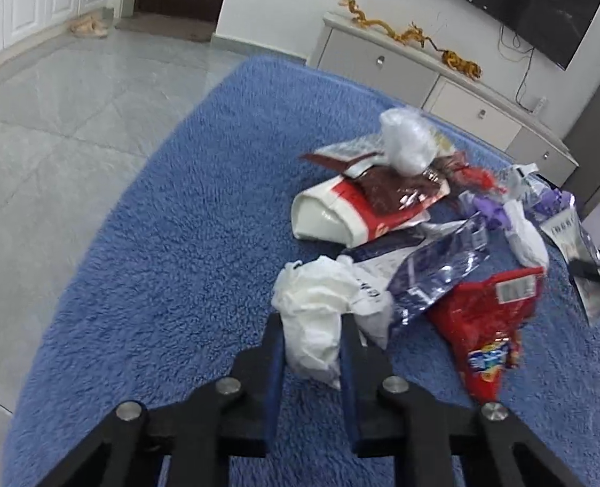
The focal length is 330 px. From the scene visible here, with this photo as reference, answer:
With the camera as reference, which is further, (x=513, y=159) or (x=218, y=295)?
(x=513, y=159)

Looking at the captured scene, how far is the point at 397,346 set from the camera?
0.184 meters

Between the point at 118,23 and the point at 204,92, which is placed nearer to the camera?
the point at 204,92

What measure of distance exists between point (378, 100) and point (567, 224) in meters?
0.315

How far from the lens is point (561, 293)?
284 millimetres

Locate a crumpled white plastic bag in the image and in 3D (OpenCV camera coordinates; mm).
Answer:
(312, 305), at (4, 23, 122)

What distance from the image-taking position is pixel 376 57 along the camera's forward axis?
137.5 centimetres

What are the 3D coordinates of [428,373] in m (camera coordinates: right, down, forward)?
(0.078, 0.080, 0.177)

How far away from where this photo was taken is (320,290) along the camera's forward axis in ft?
0.414

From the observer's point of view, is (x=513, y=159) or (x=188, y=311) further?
(x=513, y=159)

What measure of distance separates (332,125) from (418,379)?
268 mm

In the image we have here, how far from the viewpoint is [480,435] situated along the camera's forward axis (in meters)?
0.061

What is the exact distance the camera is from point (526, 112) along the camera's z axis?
1.594 m

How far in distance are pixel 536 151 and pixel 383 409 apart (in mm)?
2154

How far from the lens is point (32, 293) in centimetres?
54.3

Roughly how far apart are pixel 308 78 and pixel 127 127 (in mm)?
865

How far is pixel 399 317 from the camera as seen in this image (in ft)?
0.529

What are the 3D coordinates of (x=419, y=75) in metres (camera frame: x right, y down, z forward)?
(0.596, -0.844, 1.410)
